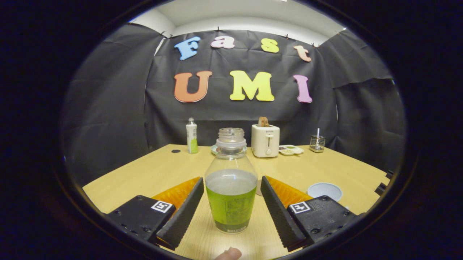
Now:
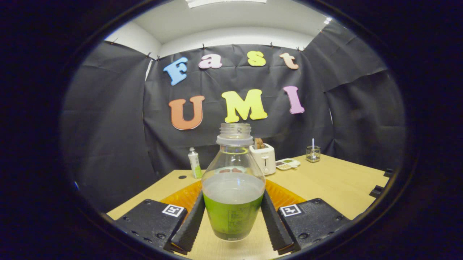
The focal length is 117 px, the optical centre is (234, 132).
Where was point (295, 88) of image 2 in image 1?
[305, 78]
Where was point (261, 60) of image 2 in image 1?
[275, 47]
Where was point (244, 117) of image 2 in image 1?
[250, 97]
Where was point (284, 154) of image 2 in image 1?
[287, 140]
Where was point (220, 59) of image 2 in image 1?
[233, 41]
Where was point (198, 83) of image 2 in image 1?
[207, 59]
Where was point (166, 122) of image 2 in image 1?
[168, 94]
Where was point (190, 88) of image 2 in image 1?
[198, 63]
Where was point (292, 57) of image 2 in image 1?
[306, 51]
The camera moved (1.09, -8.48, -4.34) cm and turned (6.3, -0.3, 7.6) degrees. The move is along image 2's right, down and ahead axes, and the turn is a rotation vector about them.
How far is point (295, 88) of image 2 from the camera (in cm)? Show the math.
In image 1: (305, 78)
Lens distortion: too large to triangulate
Depth by eye ≈ 90.7 cm
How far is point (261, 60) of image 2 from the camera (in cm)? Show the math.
In image 1: (275, 47)
Lens distortion: too large to triangulate
Depth by eye ≈ 91.0 cm
